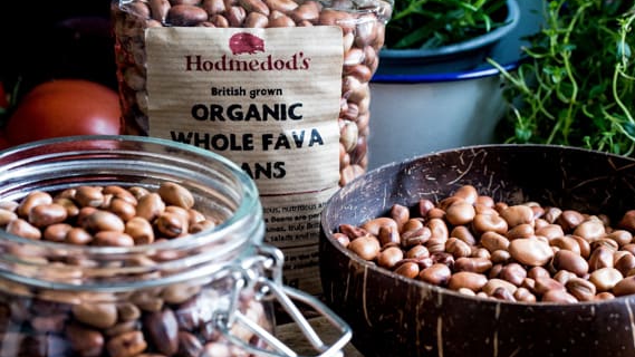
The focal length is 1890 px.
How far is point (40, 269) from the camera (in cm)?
60.3
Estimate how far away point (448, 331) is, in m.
0.640
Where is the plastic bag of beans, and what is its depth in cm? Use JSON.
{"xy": [259, 84], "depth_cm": 71.5}
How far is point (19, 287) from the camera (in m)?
0.606
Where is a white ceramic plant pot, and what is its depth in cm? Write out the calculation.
Position in the image: (446, 90)
Opposite edges: (368, 151), (540, 15)
Size in pixels = sqrt((540 - 368)^2 + (151 - 15)^2) = 219 px
Actual size ≈ 9.3 cm
Depth = focal length * actual size / size in pixels = 1890 * 9.3 / 219 = 80.3 cm
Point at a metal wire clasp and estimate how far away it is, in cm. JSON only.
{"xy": [289, 304], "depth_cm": 64.0}
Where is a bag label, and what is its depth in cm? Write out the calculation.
Position in the image: (259, 118)
Opposite edges: (201, 29), (317, 290)
Size in pixels = sqrt((317 - 201)^2 + (290 - 29)^2) = 286 px
Actual size ≈ 10.8 cm
Depth = focal length * actual size / size in pixels = 1890 * 10.8 / 286 = 71.4 cm
